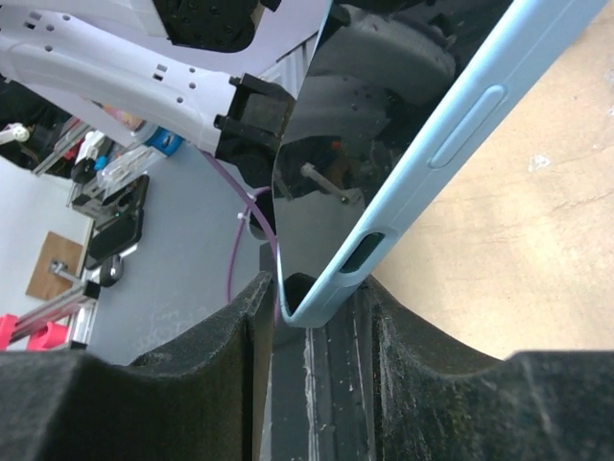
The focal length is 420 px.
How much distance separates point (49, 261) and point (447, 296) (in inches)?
119.74

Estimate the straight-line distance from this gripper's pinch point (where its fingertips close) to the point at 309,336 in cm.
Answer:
27.5

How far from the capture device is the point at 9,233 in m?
2.630

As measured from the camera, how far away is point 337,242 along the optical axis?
0.362 feet

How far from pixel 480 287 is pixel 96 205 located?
1.074 m

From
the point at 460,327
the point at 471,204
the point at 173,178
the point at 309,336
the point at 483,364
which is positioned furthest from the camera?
the point at 173,178

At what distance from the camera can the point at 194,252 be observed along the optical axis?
1.973ft

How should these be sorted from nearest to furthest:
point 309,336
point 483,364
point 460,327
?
point 483,364
point 460,327
point 309,336

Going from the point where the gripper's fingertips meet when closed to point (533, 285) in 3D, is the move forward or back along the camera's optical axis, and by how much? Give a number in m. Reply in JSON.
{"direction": "forward", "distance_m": 0.157}

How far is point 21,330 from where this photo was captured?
82.8cm

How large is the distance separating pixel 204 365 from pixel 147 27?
0.899 ft

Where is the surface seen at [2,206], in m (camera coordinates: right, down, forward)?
(-1.913, -0.147, 2.647)

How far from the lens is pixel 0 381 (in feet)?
0.108

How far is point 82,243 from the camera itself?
3.005 meters

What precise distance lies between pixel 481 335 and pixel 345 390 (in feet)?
0.413

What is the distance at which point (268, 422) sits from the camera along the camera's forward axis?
0.396 meters

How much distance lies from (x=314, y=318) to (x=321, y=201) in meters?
0.040

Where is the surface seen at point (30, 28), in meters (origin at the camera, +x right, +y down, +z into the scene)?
(-0.224, -0.164, 0.343)

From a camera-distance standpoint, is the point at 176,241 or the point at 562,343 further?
the point at 176,241

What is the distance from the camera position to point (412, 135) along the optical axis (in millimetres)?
79

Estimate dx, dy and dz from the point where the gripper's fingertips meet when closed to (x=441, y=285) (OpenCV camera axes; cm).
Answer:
(11.3, 3.0, 20.3)

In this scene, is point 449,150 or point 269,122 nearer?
point 449,150

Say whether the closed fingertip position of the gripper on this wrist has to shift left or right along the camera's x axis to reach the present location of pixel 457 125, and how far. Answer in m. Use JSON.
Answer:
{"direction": "right", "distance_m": 0.023}

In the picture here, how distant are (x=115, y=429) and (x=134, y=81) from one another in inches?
14.70

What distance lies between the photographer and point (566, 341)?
0.910 feet

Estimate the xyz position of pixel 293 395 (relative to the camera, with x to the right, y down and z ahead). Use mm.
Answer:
(-13, 156, 392)
